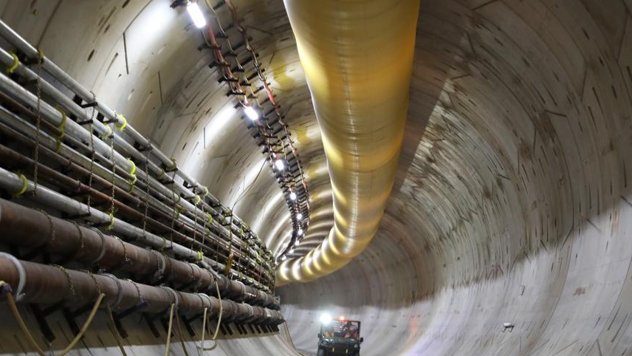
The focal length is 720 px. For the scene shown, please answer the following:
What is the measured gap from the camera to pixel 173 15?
7.84 metres

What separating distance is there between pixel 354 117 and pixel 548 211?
2626 mm

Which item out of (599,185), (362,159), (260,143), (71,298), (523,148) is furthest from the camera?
(260,143)

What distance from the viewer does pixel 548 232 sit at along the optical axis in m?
8.97

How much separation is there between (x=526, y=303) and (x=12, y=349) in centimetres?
676

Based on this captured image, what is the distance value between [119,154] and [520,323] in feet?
18.0

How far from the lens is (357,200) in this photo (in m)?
14.2

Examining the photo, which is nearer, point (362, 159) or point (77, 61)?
point (77, 61)

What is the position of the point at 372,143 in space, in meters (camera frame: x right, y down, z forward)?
(0.79, -0.48, 10.21)

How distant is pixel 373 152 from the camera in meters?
10.7

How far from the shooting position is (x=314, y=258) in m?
25.6

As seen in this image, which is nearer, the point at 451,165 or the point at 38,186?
the point at 38,186

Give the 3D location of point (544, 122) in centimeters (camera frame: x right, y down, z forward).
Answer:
(256, -62, 824)

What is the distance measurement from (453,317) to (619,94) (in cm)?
1029

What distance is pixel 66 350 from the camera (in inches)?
202

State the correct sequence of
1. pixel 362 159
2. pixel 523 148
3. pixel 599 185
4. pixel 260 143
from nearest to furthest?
1. pixel 599 185
2. pixel 523 148
3. pixel 362 159
4. pixel 260 143

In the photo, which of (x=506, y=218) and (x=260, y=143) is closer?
(x=506, y=218)

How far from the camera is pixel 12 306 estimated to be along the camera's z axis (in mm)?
4517

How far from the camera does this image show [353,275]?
31.8m

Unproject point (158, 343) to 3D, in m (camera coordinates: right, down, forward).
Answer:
(-1.77, 1.85, 8.02)

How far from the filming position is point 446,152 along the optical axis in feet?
44.5

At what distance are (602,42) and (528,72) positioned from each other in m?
1.89

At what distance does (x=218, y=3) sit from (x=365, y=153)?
131 inches
